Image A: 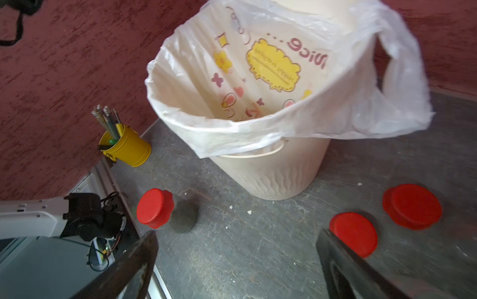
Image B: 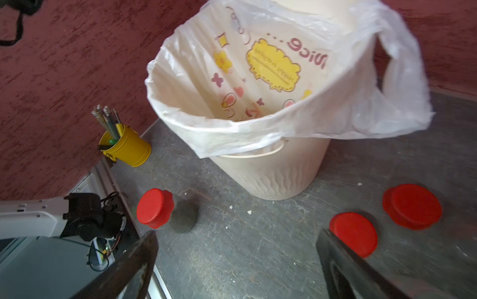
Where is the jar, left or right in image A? left
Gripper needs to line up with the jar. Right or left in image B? left
